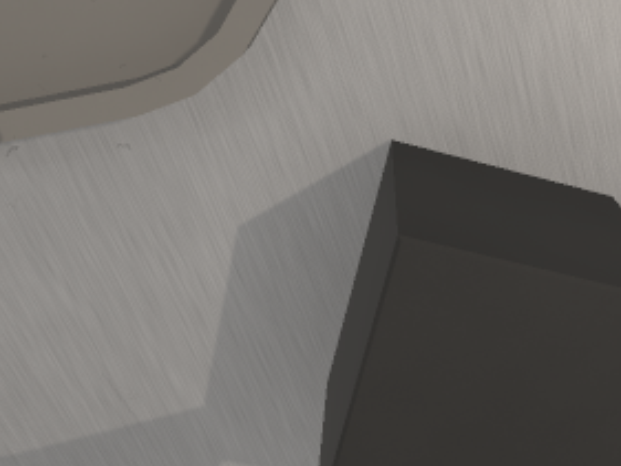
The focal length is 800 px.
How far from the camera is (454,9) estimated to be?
185 mm

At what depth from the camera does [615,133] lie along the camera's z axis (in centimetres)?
19.1

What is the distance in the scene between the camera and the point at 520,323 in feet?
0.467

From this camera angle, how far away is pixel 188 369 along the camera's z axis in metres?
0.226

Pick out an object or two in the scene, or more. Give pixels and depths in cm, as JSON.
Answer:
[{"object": "box", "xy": [491, 363], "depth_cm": 14.6}]
